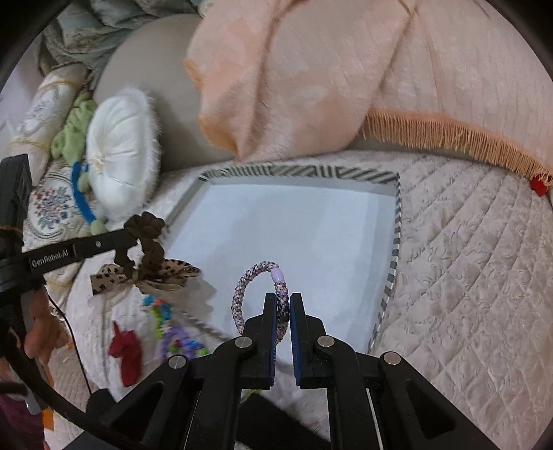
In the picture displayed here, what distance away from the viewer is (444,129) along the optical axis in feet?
0.667

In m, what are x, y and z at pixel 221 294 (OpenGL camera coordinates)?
(-0.066, -0.057, -0.241)

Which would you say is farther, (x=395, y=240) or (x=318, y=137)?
(x=318, y=137)

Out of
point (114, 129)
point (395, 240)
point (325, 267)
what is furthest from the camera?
point (114, 129)

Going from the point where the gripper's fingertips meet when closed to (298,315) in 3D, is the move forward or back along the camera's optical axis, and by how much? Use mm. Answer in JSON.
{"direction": "back", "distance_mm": 34}

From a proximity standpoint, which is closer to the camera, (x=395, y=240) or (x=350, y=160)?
(x=395, y=240)

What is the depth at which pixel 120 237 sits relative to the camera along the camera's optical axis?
0.166m

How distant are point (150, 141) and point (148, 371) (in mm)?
464

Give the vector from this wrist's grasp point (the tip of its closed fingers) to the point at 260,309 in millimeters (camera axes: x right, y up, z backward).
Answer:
(-20, -29, -86)

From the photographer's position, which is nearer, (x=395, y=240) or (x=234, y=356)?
(x=234, y=356)

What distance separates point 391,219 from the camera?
0.724 ft

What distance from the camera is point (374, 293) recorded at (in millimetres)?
183

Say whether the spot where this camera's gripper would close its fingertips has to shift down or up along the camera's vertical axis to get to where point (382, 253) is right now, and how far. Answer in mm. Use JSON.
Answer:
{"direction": "up", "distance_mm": 29}

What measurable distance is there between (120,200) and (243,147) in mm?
353

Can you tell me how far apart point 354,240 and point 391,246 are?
4.2 centimetres

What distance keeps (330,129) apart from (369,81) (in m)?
0.103

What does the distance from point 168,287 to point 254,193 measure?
0.638 ft

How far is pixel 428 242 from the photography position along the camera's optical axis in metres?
0.191

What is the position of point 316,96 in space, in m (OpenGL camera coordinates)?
(0.057, 0.220, -0.254)

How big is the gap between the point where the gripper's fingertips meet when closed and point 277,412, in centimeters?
10.0

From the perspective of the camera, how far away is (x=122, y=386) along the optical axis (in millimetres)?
202

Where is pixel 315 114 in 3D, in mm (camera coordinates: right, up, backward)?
(56, 201, -277)

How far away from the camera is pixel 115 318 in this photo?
28.8cm

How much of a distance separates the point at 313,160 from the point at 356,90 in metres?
0.145

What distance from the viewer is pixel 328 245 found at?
23.1 cm

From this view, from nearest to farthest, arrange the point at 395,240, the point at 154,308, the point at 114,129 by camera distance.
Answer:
the point at 395,240 → the point at 154,308 → the point at 114,129

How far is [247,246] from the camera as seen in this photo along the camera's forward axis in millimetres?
270
